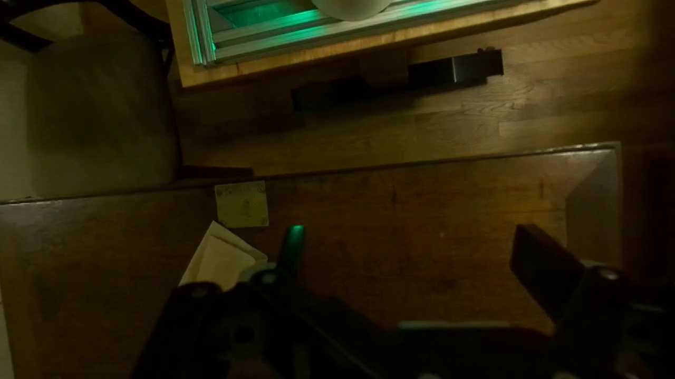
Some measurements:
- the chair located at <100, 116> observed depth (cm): 97
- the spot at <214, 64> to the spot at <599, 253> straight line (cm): 60
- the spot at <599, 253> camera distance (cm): 48
